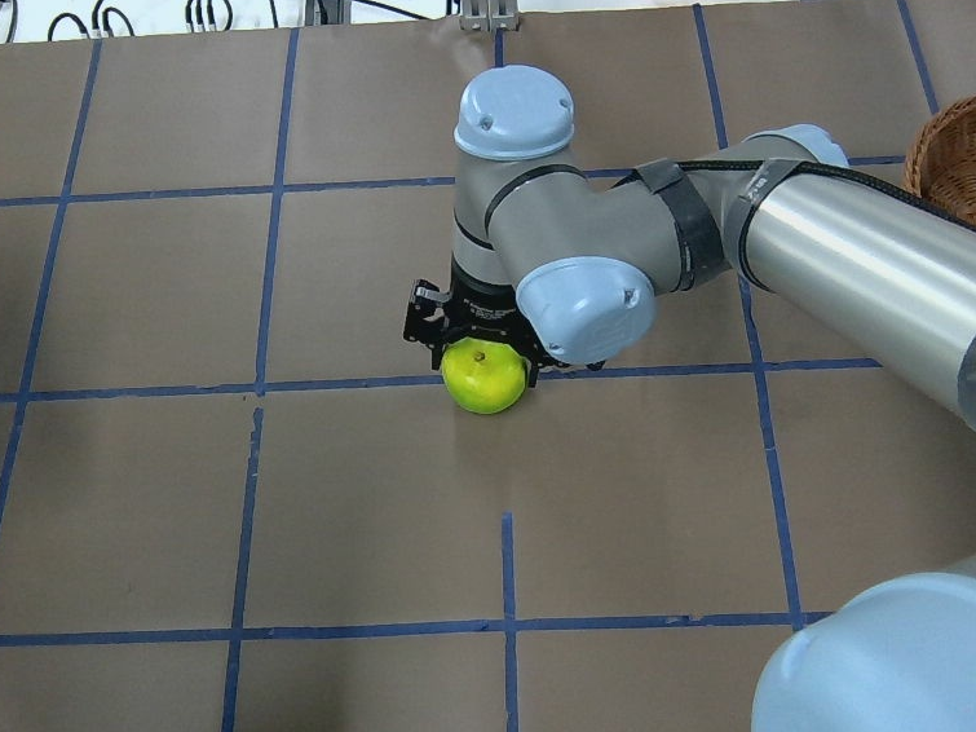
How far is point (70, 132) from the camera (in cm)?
104.1
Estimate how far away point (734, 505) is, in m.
0.821
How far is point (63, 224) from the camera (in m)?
0.988
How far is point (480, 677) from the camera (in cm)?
76.8
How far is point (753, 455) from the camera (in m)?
0.837
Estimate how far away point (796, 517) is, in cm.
80.7
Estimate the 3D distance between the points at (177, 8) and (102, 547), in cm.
76.4
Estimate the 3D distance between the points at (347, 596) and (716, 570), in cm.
32.8
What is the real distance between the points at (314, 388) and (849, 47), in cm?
71.9
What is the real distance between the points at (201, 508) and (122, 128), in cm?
48.1
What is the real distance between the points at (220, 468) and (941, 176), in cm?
78.5
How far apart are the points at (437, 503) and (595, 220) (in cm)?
36.9
